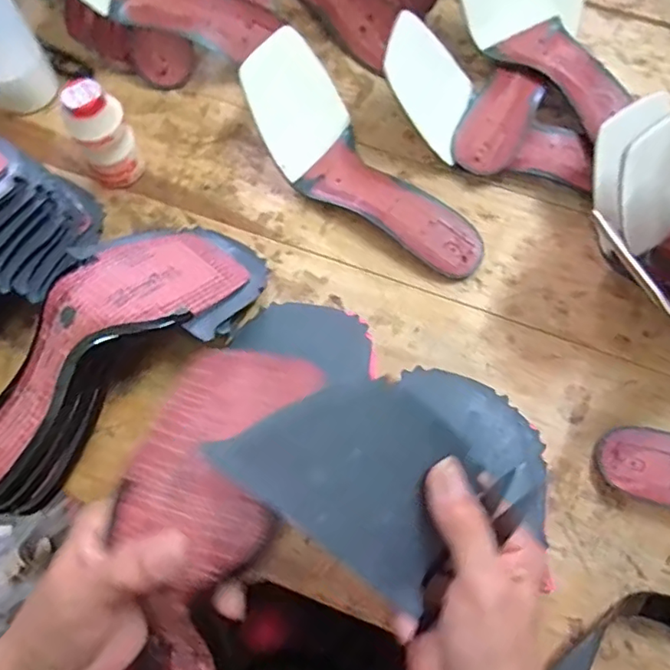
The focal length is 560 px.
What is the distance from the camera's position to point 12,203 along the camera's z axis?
0.37m

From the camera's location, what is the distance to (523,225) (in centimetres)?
47.4

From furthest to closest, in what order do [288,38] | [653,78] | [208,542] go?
[653,78] > [288,38] > [208,542]

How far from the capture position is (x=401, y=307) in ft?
1.45

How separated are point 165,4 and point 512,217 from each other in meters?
0.35

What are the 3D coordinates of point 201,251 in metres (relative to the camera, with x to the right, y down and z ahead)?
(-0.099, -0.063, 0.417)

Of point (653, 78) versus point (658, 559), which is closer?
point (658, 559)

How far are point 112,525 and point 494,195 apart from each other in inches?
15.35

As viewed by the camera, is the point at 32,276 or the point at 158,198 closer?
the point at 32,276

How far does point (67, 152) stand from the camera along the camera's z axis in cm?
49.3

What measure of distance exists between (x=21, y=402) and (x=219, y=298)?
0.482ft

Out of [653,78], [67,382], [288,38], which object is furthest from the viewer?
[653,78]

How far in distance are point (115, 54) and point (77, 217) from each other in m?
0.19

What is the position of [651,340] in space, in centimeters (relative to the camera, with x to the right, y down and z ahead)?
(24.6, 0.4, 43.5)

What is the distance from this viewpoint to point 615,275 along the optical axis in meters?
0.46

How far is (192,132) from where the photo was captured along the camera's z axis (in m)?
0.50

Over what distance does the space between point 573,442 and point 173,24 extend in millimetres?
480

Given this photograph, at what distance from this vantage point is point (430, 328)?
43.8cm

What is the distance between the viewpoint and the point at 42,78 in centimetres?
48.8

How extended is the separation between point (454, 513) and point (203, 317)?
8.19 inches

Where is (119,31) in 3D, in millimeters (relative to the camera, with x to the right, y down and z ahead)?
(-197, -277, 510)

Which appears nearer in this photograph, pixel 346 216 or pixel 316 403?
pixel 316 403

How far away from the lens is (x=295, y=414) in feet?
0.86
